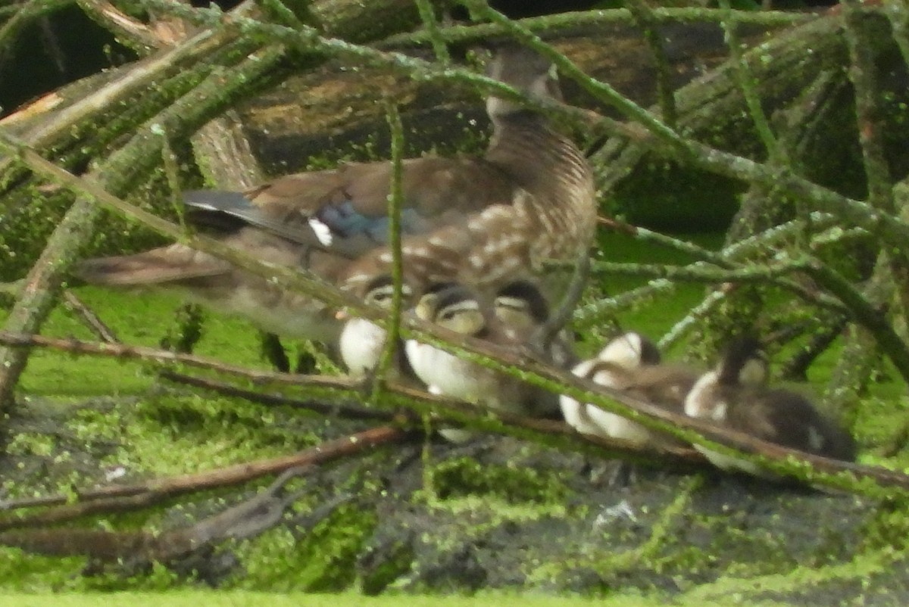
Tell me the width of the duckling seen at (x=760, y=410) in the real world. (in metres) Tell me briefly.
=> The duckling seen at (x=760, y=410) measures 0.07 m across.
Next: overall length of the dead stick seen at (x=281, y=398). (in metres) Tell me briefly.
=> The overall length of the dead stick seen at (x=281, y=398) works out to 0.17 m.
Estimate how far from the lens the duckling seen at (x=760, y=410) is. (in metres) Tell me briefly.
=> The depth of the duckling seen at (x=760, y=410) is 1.20 m.
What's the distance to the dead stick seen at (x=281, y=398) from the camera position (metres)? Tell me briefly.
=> The dead stick seen at (x=281, y=398) sits 1.30 m from the camera.
